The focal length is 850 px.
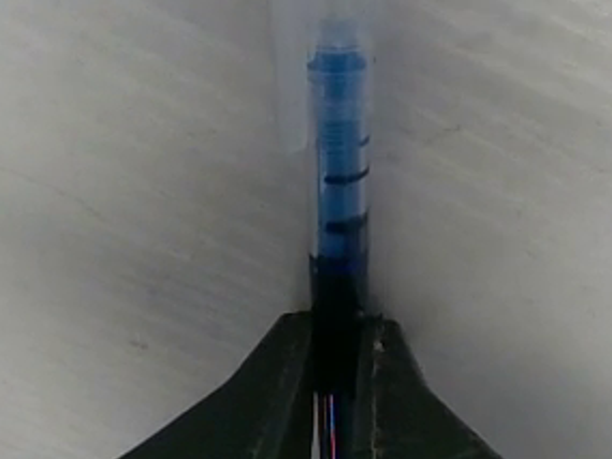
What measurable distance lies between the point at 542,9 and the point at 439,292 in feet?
0.166

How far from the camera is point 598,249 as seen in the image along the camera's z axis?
0.138 meters

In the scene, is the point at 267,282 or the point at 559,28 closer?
the point at 559,28

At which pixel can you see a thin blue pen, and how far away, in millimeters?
(340, 157), 131 millimeters

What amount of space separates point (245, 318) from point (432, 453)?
71 mm

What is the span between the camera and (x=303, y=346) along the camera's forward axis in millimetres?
127

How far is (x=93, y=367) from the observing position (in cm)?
16.0

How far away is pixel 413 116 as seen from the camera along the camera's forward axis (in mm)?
130

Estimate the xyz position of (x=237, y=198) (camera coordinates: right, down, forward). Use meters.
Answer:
(-0.011, -0.005, 0.140)

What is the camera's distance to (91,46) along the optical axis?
0.131m

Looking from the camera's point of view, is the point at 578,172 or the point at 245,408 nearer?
the point at 245,408

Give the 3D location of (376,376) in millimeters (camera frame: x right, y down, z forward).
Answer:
(9, 19, 110)

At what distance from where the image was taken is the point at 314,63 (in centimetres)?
12.6

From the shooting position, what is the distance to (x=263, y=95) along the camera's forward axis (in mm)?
132

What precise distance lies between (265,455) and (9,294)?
0.085m

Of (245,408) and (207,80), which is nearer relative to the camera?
(245,408)

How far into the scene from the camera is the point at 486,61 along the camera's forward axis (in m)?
0.125

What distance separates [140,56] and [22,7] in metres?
0.019
